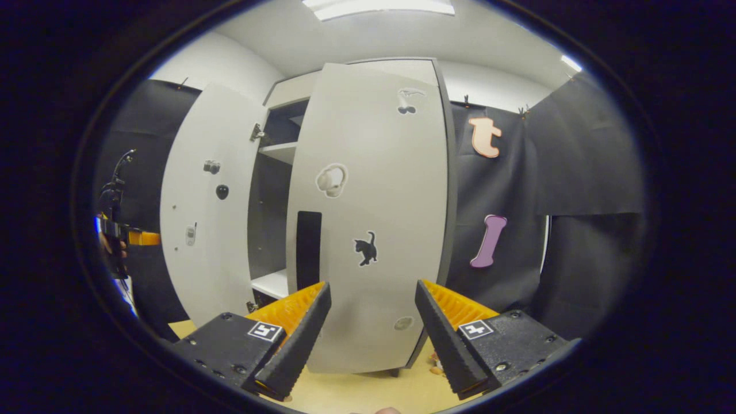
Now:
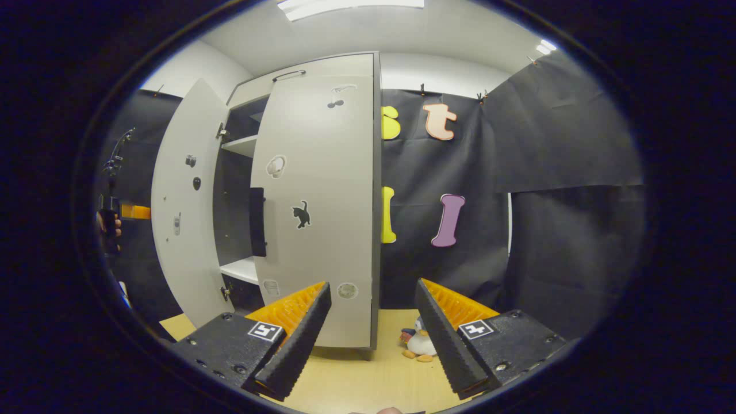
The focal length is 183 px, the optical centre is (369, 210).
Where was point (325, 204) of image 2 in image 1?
[392, 233]
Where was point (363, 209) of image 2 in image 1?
[433, 240]
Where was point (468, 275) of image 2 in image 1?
[499, 295]
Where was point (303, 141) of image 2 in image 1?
[366, 157]
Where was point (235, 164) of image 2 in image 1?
[273, 172]
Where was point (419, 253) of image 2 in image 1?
[455, 273]
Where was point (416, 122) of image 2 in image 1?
[462, 137]
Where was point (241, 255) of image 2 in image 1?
[274, 268]
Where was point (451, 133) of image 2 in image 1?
[496, 150]
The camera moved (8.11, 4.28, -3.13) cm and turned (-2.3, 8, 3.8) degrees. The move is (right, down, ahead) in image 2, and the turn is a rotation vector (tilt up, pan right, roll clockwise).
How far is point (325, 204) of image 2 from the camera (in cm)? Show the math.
In image 1: (392, 233)
Lens distortion: small
Without the rotation = (392, 233) rotated by (2.3, -8, -3.8) degrees = (368, 225)
Parallax in x = 368 − 325 = 43 px
Pixels from centre = 368 − 369 = -1 px
Depth = (focal length × move right − pixels from centre × move ahead) / parallax = (183 × 8.11 − (-1) × (-3.13)) / 43 = (1484.13 − 3.13) / 43 = 1481 / 43 = 34.4 cm
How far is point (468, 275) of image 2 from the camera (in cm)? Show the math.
In image 1: (499, 295)
Lens distortion: too large to triangulate
Estimated depth ≈ 78.6 cm
